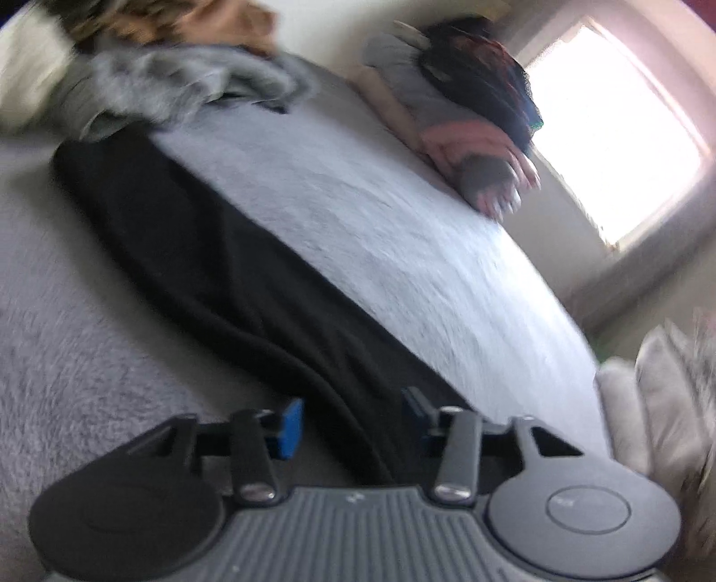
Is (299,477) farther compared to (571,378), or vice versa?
(571,378)

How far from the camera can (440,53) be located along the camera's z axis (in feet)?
2.48

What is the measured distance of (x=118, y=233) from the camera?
0.427 feet

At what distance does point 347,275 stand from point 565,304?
217.4 centimetres

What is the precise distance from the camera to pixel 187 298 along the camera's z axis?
13.8cm

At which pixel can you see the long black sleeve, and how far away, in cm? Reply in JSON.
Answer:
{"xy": [215, 251], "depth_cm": 16.7}

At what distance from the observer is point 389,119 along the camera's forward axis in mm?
912

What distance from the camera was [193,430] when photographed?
83 mm

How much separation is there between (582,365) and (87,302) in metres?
1.08

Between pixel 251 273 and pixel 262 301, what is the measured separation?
0.066 feet

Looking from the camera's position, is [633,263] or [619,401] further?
[633,263]

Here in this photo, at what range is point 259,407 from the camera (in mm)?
141

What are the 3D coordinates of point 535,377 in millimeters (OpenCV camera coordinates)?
(264, 91, 432)

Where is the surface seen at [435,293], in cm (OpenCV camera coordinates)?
(8.5, -2.3, 34.6)

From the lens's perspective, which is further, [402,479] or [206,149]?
[206,149]

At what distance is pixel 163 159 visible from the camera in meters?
0.18

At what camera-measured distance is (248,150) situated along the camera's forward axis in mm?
272

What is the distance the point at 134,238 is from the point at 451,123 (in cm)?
87.8
